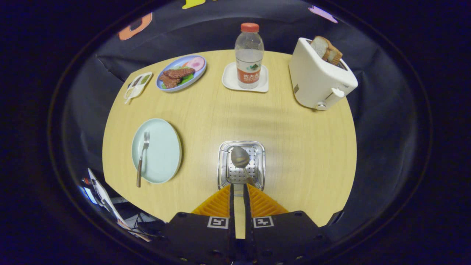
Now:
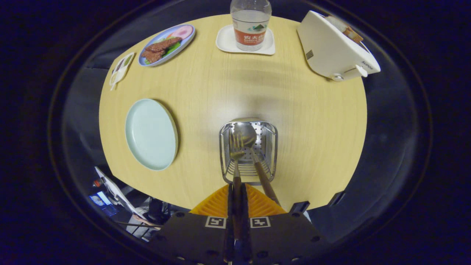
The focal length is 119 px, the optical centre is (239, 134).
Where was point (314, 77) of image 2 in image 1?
[301, 109]
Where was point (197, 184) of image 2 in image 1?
[191, 204]
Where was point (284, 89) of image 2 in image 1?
[275, 122]
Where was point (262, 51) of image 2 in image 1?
[257, 88]
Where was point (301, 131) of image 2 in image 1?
[290, 158]
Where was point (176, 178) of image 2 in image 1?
[171, 196]
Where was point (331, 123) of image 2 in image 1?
[319, 149]
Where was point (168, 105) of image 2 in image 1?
[177, 129]
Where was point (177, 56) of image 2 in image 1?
[190, 87]
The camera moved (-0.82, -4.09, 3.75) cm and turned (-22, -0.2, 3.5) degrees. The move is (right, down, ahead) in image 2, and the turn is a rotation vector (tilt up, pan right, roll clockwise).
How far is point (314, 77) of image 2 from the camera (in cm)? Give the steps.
In image 1: (301, 109)
Lens distortion: too large to triangulate
Depth ≈ 21.2 cm
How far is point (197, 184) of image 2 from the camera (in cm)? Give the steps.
In image 1: (191, 204)
Lens distortion: too large to triangulate
Depth ≈ 29.7 cm
